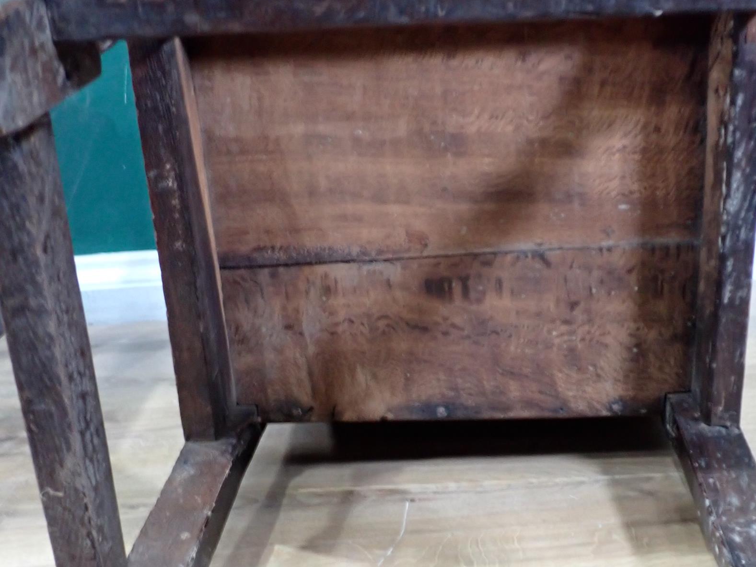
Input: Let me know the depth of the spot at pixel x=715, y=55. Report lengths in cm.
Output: 98.2
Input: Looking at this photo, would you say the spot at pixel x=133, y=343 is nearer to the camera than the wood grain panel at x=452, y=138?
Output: no
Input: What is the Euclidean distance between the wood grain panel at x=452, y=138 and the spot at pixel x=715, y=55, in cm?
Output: 15.6
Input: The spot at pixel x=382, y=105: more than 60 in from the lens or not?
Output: no
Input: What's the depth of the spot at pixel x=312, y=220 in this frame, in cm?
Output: 103.7
